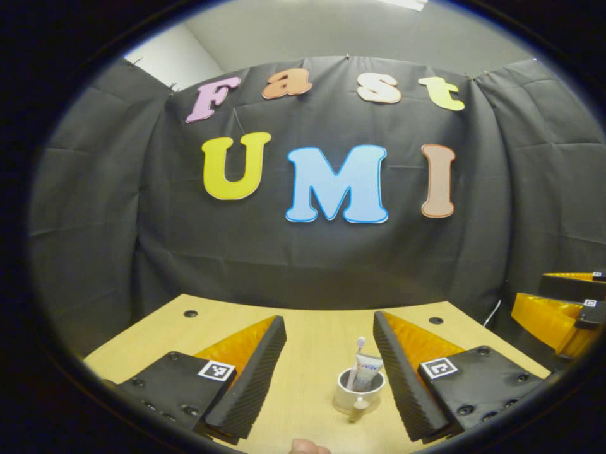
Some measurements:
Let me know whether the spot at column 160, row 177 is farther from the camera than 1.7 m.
No

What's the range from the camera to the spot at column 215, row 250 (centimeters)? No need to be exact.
Somewhere near 73 cm.

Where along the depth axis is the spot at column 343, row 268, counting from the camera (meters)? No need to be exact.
About 0.68 m.

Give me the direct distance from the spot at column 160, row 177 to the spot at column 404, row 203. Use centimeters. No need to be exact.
~102 cm

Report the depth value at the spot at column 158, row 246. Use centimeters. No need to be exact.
Somewhere near 76 cm.

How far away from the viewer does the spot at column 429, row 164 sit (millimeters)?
Close to 595 mm.

